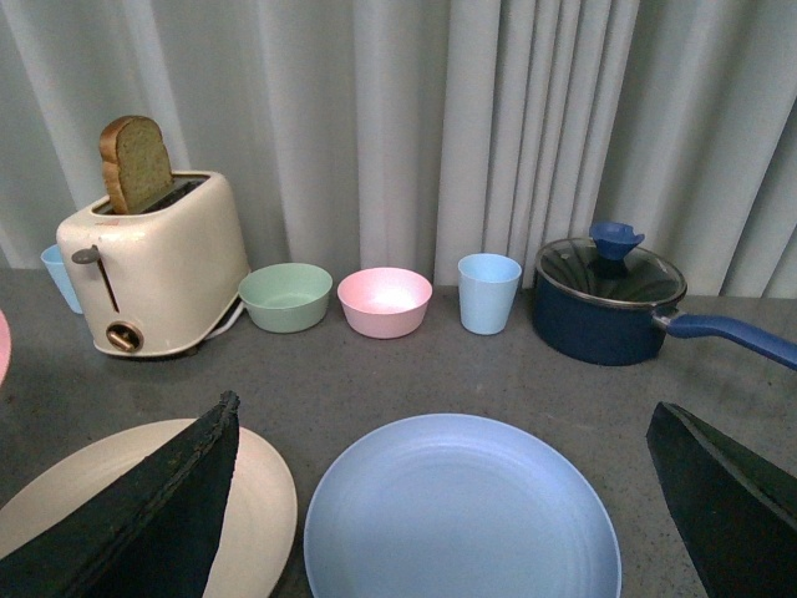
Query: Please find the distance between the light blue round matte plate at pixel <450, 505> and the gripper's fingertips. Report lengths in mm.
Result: I estimate 334 millimeters.
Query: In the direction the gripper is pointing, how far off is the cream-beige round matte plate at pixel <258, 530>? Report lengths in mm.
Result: 161 millimeters along the approach axis.
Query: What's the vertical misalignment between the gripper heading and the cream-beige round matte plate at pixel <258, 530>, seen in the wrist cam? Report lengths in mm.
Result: You need 264 millimeters down.
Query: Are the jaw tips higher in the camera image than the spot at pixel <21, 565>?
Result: Yes.
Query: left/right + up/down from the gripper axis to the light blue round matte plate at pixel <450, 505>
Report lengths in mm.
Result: Go 33 millimeters to the right and 272 millimeters down.
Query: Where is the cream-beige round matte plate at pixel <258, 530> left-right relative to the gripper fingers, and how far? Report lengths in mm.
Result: It's 115 millimeters to the left.
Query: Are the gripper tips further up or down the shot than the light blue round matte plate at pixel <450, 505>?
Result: In the shot, the gripper tips appear further up.
